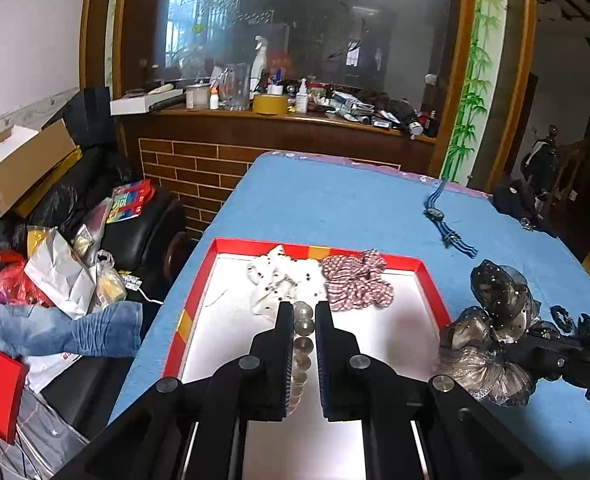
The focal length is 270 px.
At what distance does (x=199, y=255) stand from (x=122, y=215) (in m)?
0.650

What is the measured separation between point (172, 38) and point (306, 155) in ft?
2.804

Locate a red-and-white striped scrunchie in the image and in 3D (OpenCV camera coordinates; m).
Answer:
(357, 282), at (0.064, 0.044, 0.269)

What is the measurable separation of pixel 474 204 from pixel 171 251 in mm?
970

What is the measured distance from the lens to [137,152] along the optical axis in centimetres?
93.1

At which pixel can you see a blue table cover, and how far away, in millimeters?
[329,201], 484 millimeters

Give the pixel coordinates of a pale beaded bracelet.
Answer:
(301,341)

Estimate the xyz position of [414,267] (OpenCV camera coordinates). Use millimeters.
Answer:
(156, 36, 325)

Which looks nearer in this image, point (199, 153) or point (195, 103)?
point (195, 103)

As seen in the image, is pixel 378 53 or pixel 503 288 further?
pixel 378 53

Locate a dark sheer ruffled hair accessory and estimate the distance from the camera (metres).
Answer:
(495, 310), 0.116 metres

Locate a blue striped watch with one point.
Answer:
[438, 220]

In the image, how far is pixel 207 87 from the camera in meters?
0.730

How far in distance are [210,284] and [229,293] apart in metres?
0.025

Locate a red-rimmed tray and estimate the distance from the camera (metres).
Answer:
[395, 334], 0.254 metres

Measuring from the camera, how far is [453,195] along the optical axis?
1.979 feet

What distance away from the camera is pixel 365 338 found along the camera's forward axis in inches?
9.78

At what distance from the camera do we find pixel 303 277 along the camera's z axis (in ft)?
0.890

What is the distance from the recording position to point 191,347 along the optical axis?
0.718 ft

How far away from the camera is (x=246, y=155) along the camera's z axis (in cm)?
82.3

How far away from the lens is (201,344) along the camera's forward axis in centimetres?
22.3

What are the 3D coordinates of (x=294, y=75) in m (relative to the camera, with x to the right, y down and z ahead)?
(-0.008, -0.585, 0.829)

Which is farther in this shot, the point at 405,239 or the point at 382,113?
the point at 382,113
